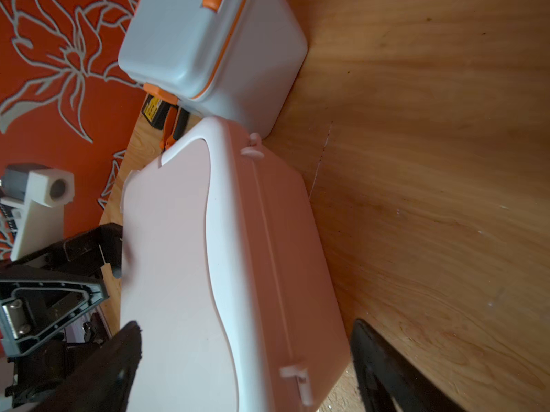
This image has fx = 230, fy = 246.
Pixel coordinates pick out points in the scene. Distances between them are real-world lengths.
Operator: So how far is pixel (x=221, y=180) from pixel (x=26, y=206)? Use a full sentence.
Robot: distance from pixel (x=221, y=180) to pixel (x=26, y=206) is roughly 199 millimetres
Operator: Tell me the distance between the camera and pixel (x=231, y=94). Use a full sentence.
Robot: Pixel (x=231, y=94) is at a depth of 252 millimetres.
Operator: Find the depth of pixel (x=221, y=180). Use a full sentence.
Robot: Pixel (x=221, y=180) appears at a camera distance of 160 millimetres.
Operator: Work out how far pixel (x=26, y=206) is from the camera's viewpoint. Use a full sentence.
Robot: Seen from the camera, pixel (x=26, y=206) lies at a depth of 190 millimetres.
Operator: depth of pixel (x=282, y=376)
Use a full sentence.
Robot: Relative to the camera, pixel (x=282, y=376) sits at a depth of 141 millimetres.
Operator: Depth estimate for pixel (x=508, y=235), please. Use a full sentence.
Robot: The scene depth at pixel (x=508, y=235) is 202 millimetres.
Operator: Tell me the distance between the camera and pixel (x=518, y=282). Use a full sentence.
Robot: From where the picture was taken, pixel (x=518, y=282) is about 195 millimetres away.
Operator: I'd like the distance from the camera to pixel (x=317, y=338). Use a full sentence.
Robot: The z-distance from the camera to pixel (x=317, y=338) is 193 millimetres.
